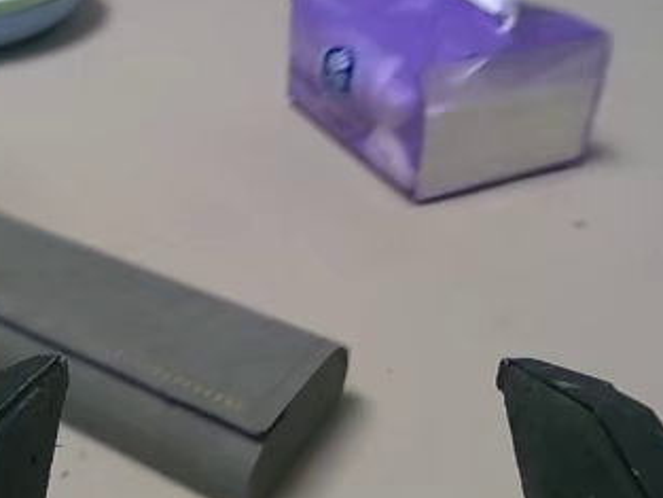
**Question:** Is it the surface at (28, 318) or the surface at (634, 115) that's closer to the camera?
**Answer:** The surface at (28, 318).

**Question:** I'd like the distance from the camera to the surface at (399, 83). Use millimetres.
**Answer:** 360 millimetres.

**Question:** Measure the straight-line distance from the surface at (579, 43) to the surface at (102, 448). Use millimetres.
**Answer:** 264 millimetres.

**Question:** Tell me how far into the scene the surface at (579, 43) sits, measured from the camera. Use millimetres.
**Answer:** 378 millimetres.

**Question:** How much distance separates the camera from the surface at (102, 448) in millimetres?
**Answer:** 233 millimetres.

